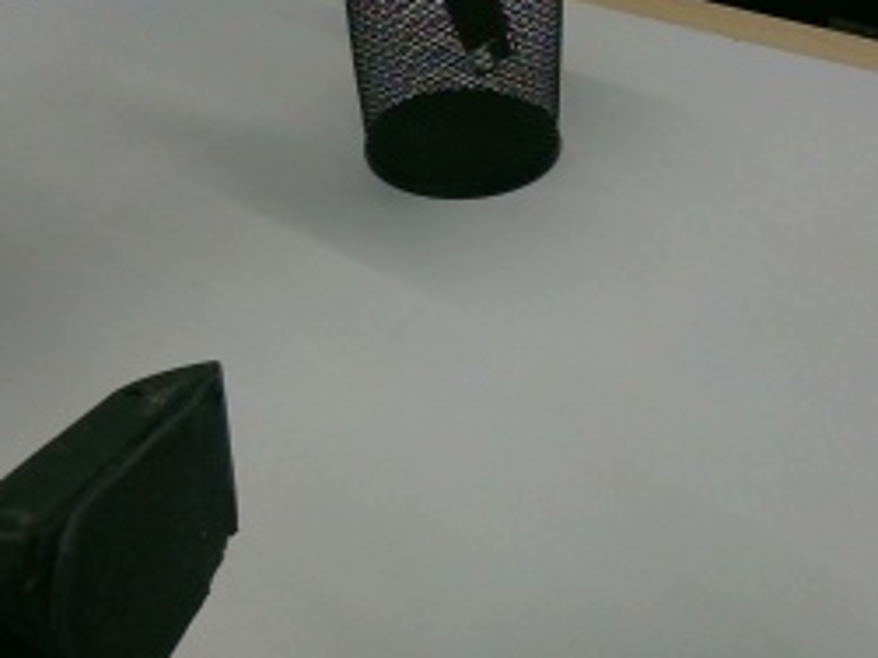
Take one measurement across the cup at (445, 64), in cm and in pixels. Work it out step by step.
Real size ≈ 7.5 cm
Edge pixels: (355, 64), (557, 64)
Size in the image = 557 - 355 = 202 px
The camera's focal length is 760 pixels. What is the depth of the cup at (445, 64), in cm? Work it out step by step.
Depth = focal length × real size / size in the image = 760 × 7.5 / 202 = 28.2 cm
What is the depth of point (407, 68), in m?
0.266
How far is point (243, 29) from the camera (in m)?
0.424
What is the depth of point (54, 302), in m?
0.258
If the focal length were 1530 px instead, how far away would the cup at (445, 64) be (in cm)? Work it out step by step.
Depth = focal length × real size / size in the image = 1530 × 7.5 / 202 = 56.8 cm
